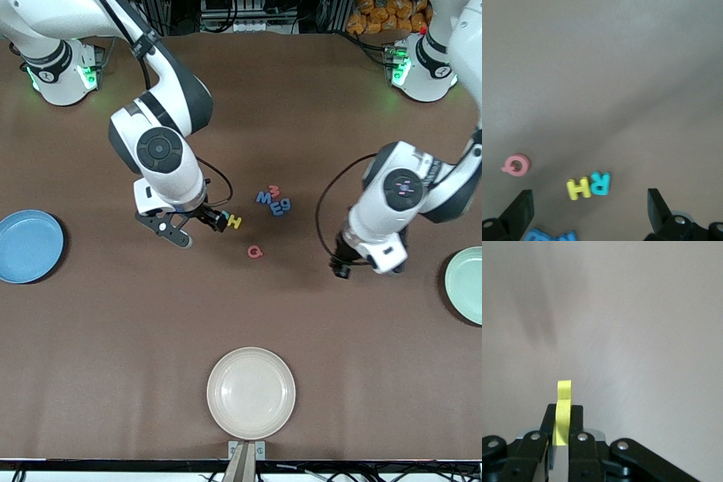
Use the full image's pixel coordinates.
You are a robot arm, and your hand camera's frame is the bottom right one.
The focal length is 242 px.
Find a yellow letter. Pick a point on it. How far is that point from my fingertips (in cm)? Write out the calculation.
Where the fingertips would meet: pixel (565, 426), depth ≈ 16.4 cm
Yellow letter: pixel (561, 417), depth ≈ 13.9 cm
Forward = object depth − fingertip depth = 13.9 − 16.4 = -2.5 cm
Right of the fingertips ≈ 0.0 cm
Down from the fingertips ≈ -1.5 cm
Straight-line distance = √(forward² + right² + down²) = √((-2.5)² + 0.0² + (-1.5)²) = 2.9 cm
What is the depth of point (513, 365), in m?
0.234
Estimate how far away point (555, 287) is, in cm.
21.8
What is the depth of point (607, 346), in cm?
23.6
